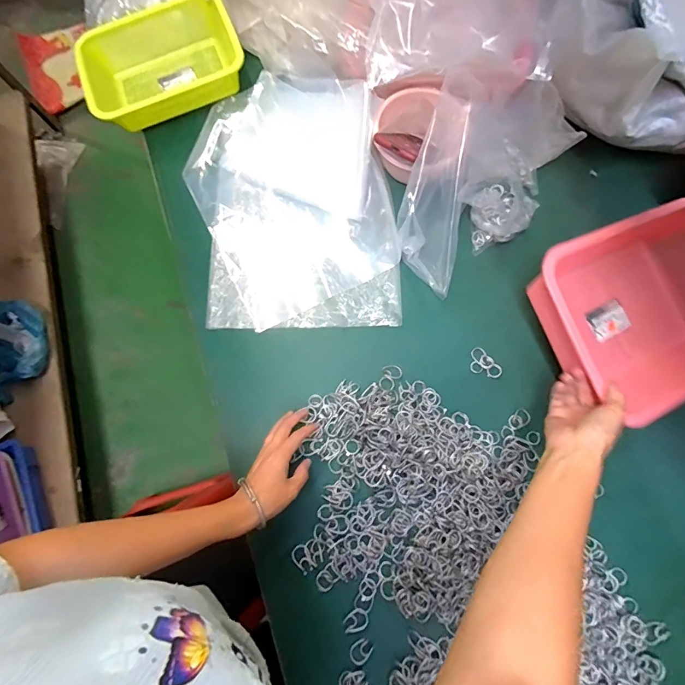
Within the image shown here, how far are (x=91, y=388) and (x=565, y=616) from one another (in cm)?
148.0

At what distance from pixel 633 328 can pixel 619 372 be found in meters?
0.126

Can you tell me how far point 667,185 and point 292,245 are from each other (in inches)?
26.55

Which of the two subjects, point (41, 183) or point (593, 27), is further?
point (41, 183)

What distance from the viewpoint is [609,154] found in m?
0.707

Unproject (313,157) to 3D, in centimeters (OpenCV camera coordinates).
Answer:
(-5.0, -31.3, 66.8)

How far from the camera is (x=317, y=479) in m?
0.582

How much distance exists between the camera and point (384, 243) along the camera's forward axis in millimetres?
650

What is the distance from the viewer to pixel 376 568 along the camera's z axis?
0.553 m

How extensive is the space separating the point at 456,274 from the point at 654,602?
50.9 centimetres

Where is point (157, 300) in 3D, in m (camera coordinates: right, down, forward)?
(-0.647, -0.150, 1.403)

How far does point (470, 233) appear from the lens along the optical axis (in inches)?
26.02

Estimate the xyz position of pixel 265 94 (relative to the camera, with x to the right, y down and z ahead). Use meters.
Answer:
(-0.136, -0.435, 0.686)

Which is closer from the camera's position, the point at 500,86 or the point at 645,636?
the point at 645,636

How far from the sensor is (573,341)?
0.490 meters

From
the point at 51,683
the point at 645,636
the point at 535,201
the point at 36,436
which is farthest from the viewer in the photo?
the point at 36,436

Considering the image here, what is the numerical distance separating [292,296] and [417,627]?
0.483m

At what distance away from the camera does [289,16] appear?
582 mm

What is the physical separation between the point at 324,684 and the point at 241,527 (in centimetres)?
25.0

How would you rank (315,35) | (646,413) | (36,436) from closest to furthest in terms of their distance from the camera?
1. (646,413)
2. (315,35)
3. (36,436)

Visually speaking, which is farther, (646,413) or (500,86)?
(500,86)

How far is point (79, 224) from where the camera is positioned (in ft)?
5.116

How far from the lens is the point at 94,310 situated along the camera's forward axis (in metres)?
1.463
